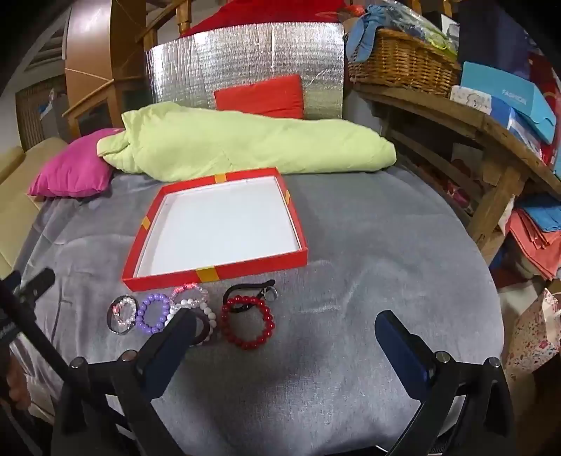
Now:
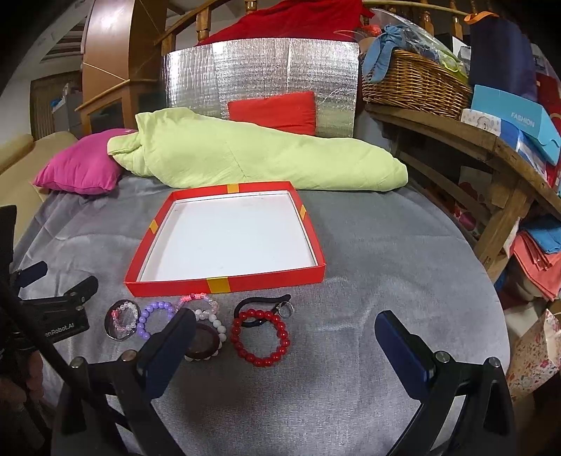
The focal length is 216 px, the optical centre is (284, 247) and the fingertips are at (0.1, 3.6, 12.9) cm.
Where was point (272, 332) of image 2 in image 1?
[258, 316]
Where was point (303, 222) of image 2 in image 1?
[288, 206]
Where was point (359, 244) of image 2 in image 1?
[344, 226]
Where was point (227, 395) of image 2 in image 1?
[218, 377]
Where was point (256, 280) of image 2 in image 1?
[242, 267]
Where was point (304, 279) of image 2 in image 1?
[288, 263]
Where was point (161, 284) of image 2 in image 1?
[156, 277]
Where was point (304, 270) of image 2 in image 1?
[288, 255]
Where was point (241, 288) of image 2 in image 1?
[229, 275]
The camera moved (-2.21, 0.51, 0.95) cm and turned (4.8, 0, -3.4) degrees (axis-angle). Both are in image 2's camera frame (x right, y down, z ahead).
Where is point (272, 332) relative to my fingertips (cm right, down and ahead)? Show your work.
In image 1: (258, 316)
Lens distortion: small
Without the rotation = (258, 316) rotated by (-4.8, 0, 3.4) degrees = (252, 335)
Parallax in x = 252 - 272 = -20 px
Pixels from centre = 252 - 284 = -32 px
Depth = (focal length * move right - pixels from centre * move ahead) / parallax = (216 * (-2.21) - (-32) * 0.95) / (-20) = (-477.36 - (-30.4)) / (-20) = -446.96 / (-20) = 22.3 cm
Right of the camera ~ -1.3 cm
Down from the camera ~ 9.4 cm
From the fingertips = (right, down, depth) - fingertips = (-1.3, 9.4, 22.3) - (0.1, 3.6, 12.9) = (-1.4, 5.8, 9.4) cm
Between the fingers? no
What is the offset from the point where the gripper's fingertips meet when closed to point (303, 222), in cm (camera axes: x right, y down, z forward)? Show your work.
In image 1: (288, 206)
Lens distortion: small
Without the rotation = (288, 206) rotated by (-4.8, 0, 3.4) degrees = (290, 225)
Parallax in x = 290 - 303 = -13 px
Pixels from centre = 290 - 284 = 6 px
Depth = (focal length * move right - pixels from centre * move ahead) / parallax = (216 * (-2.21) - 6 * 0.95) / (-13) = (-477.36 - 5.7) / (-13) = -483.06 / (-13) = 37.2 cm
Right of the camera = (x - centre x) * depth / focal length = (303 - 284) * 37.2 / 216 = 3.3 cm
Down from the camera = (y - centre y) * depth / focal length = (222 - 247) * 37.2 / 216 = -4.3 cm
From the fingertips = (right, down, depth) - fingertips = (3.3, -4.3, 37.2) - (0.1, 3.6, 12.9) = (3.2, -7.9, 24.3) cm
Between the fingers? no
